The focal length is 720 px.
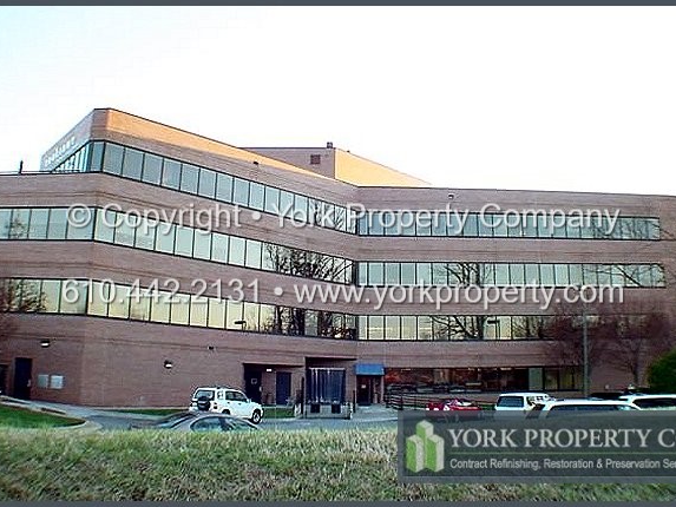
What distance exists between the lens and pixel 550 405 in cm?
1940

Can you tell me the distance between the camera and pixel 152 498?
1083 cm

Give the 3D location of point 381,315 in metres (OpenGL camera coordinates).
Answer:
(2.86, -4.05, -47.20)

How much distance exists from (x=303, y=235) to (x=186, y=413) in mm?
27303

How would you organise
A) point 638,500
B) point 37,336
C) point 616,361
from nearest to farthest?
1. point 638,500
2. point 37,336
3. point 616,361

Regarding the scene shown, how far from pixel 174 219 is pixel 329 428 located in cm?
2517

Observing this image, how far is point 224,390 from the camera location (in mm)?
31694

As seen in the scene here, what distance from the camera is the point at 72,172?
34.4m

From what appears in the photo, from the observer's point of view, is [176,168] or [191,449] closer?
[191,449]

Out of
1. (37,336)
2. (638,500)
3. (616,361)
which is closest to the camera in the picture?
(638,500)

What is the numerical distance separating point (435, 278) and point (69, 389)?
79.6 feet

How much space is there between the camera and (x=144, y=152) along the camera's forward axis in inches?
1430

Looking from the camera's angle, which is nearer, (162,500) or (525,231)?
(162,500)

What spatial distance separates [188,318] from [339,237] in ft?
42.3

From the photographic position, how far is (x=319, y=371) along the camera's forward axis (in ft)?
122

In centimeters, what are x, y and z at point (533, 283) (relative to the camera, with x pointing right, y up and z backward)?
(1293, -199, -4759)

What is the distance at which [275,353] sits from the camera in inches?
1631

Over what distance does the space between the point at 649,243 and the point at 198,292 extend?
1149 inches

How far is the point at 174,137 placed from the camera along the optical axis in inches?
1491

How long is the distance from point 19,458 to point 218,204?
28.7m

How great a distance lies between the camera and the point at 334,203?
4647cm

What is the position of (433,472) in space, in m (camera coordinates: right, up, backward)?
(1.47, -3.36, -11.09)

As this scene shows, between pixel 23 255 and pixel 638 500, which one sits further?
pixel 23 255
